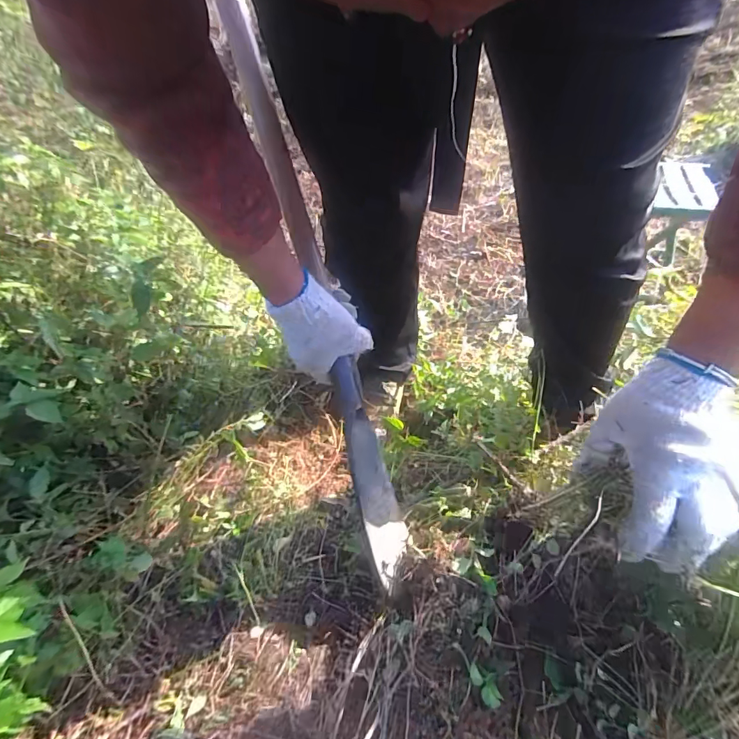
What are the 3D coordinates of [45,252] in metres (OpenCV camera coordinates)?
(-0.440, -0.159, 0.643)

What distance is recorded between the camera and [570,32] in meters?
0.354

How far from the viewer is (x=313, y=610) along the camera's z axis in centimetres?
49.2

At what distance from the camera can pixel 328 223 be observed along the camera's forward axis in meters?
0.579

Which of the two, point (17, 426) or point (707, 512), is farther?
point (17, 426)

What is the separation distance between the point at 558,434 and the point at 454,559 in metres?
0.234

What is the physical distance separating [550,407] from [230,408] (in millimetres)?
476

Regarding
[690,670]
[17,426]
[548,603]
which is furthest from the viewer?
[17,426]

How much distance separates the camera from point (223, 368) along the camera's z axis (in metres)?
0.700

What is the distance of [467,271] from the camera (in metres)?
1.209

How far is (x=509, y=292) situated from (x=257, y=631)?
971 mm

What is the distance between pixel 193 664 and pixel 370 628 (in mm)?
183

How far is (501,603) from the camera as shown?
43.6 centimetres

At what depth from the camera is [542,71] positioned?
1.240 feet

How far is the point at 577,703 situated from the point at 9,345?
29.29 inches

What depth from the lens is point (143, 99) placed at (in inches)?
11.89

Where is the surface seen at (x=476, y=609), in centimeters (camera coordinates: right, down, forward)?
(11.6, 25.4, 44.3)

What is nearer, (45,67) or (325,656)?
(325,656)

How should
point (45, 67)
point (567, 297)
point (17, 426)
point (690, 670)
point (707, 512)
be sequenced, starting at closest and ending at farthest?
point (707, 512) < point (690, 670) < point (567, 297) < point (17, 426) < point (45, 67)

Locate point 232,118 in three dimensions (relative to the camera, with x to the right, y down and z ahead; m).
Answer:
(-0.105, -0.197, 0.357)

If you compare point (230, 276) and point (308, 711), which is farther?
point (230, 276)

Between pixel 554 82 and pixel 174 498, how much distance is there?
642 mm

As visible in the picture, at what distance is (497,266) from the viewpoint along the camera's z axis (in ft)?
3.958
